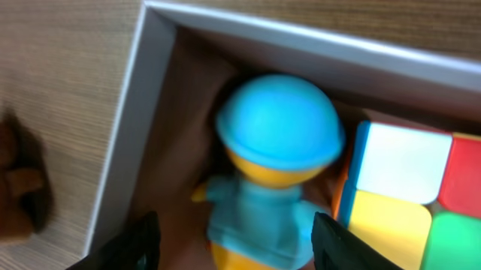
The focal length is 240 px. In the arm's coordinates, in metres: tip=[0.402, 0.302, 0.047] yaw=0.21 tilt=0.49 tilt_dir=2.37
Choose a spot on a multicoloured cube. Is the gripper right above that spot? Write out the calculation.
Multicoloured cube: pixel (400, 186)
Going straight down, the gripper lands at: (250, 207)
Gap right in the image ≈ 0.058 m
Gap up in the image ≈ 0.016 m
Image right, in the arm's axes = (cos(yaw), sin(yaw)) = (cos(0.21), sin(0.21)) = (0.978, 0.208)
Image up, in the arm's axes = (-sin(yaw), cos(yaw)) = (-0.208, 0.978)
Move = gap right × image right + gap up × image up = 0.058 × (0.978, 0.208) + 0.016 × (-0.208, 0.978) = (0.053, 0.028) m
New position = tip + move = (0.402, 0.302) + (0.053, 0.028) = (0.455, 0.330) m
Distance to move = √(0.053² + 0.028²) = 0.060 m
Lined up (within 0.02 m)? 0.060 ≥ 0.02, so no
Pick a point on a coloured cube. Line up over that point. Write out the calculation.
Coloured cube: pixel (400, 157)
Going straight down, the gripper lands at: (250, 207)
Gap right in the image ≈ 0.058 m
Gap up in the image ≈ 0.027 m
Image right, in the arm's axes = (cos(yaw), sin(yaw)) = (cos(0.21), sin(0.21)) = (0.978, 0.208)
Image up, in the arm's axes = (-sin(yaw), cos(yaw)) = (-0.208, 0.978)
Move = gap right × image right + gap up × image up = 0.058 × (0.978, 0.208) + 0.027 × (-0.208, 0.978) = (0.051, 0.038) m
New position = tip + move = (0.402, 0.302) + (0.051, 0.038) = (0.453, 0.340) m
Distance to move = √(0.051² + 0.038²) = 0.064 m
Lined up to begin with (within 0.02 m)? 0.064 ≥ 0.02, so no
